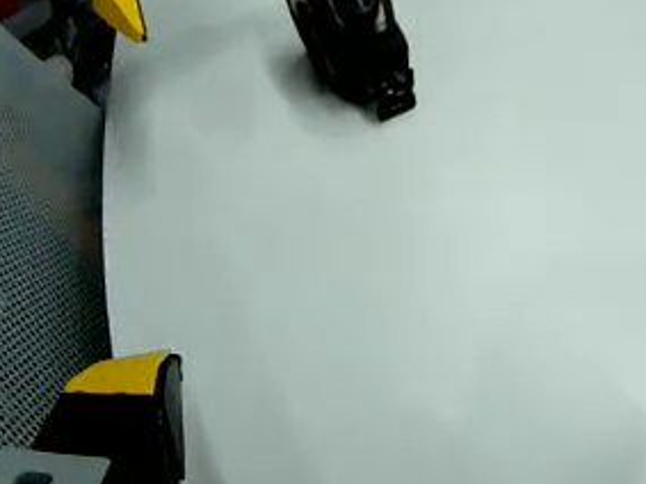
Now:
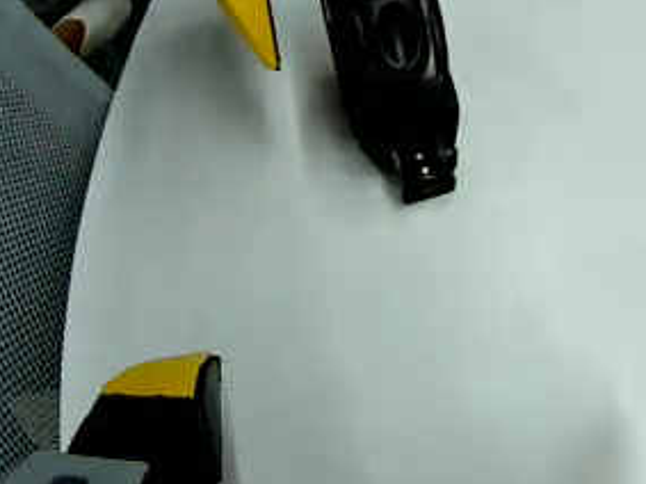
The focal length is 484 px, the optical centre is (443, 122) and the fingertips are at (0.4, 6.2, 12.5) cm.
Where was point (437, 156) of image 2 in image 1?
[397, 81]
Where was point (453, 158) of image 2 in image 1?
[410, 79]
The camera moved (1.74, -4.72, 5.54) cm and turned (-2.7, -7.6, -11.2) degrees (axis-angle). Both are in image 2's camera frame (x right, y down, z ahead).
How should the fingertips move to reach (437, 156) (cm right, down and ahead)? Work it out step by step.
In image 1: (397, 81)
Lens distortion: small
Without the rotation = (397, 81) rotated by (2.7, 7.6, 11.2) degrees = (472, 56)
Shift in y = 56 - 156 = -100 px
Pixels from centre = 56 - 122 = -66 px
Depth = (focal length * move down - pixels from centre * move ahead) / shift = (484 * (-4.72) - (-66) * 5.54) / (-100) = (-2284.48 - (-365.64)) / (-100) = -1918.84 / (-100) = 19.2 cm
Right of the camera = (x - centre x) * depth / focal length = (437 - 443) * 19.2 / 484 = -0.2 cm
Down from the camera = (y - centre y) * depth / focal length = (156 - 122) * 19.2 / 484 = 1.3 cm
From the fingertips = (right, down, depth) - fingertips = (-0.2, 1.3, 19.2) - (0.4, 6.2, 12.5) = (-0.6, -4.9, 6.7) cm
Between the fingers? no
